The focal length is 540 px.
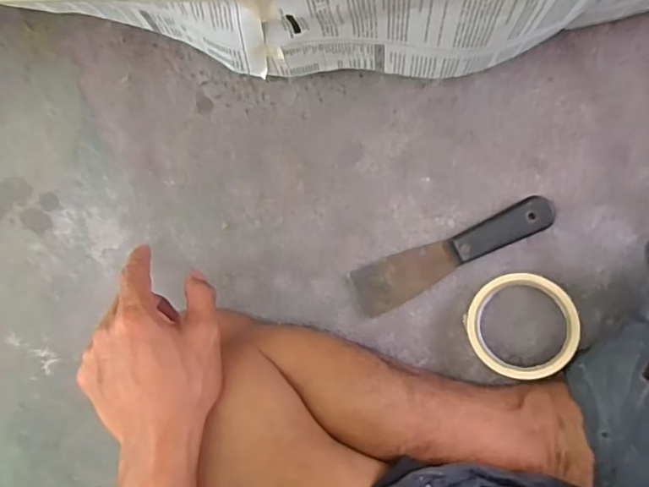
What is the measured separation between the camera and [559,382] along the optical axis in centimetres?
48.7

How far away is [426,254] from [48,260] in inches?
15.17

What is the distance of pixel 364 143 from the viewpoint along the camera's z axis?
52.0 centimetres

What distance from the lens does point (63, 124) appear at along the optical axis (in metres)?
0.542

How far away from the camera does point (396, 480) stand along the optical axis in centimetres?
41.7

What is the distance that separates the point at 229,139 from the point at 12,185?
0.759 ft

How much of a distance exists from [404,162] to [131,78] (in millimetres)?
283

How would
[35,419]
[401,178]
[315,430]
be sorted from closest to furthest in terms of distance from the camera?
1. [315,430]
2. [401,178]
3. [35,419]

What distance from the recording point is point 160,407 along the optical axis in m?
0.358

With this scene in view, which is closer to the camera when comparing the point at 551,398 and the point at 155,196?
the point at 551,398

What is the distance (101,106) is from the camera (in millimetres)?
542

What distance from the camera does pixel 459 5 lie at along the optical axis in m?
0.361

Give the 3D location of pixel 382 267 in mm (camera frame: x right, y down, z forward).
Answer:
(56, 23, 521)

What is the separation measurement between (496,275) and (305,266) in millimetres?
184

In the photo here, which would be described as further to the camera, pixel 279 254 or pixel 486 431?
pixel 279 254

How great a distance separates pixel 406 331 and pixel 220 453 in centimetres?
21.9

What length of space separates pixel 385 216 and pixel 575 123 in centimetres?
19.6

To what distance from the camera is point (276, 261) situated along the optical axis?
0.536 meters

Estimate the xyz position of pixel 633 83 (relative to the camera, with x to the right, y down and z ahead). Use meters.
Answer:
(0.282, -0.146, 0.493)

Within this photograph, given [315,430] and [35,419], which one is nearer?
[315,430]

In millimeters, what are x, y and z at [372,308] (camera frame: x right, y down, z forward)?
(46, 63, 523)

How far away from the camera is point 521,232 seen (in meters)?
0.499

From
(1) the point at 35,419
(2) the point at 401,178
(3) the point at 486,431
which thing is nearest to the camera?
(3) the point at 486,431
